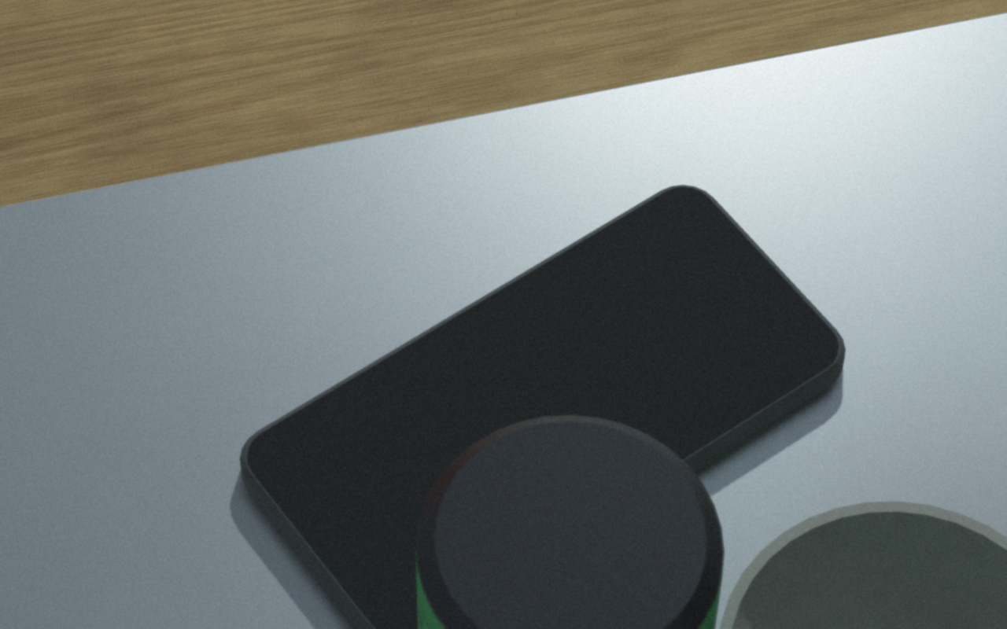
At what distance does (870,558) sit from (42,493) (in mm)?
214

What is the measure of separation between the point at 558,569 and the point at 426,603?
0.029 metres

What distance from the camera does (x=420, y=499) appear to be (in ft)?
2.621

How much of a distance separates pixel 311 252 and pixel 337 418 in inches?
2.33

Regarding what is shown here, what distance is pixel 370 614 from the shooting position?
2.561 feet

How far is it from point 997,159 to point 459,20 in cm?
85.0

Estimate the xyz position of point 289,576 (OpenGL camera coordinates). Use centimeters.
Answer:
(-5.5, -6.7, -79.5)

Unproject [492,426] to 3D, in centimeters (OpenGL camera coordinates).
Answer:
(-0.3, -2.9, -81.1)

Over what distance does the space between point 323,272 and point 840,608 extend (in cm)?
17.0

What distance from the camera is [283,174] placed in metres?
0.865

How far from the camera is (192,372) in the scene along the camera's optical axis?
0.829m

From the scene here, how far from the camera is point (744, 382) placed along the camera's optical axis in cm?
81.9

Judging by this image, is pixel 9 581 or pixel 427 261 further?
pixel 427 261

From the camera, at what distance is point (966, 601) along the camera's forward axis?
0.785 meters

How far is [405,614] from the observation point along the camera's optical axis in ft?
2.561

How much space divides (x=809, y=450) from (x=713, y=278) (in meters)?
0.055

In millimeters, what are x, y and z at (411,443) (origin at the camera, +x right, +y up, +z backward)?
(-24, -34, -808)

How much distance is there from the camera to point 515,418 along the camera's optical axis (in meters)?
0.812

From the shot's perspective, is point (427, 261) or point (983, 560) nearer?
point (983, 560)

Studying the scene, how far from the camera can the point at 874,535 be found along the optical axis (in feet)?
2.577
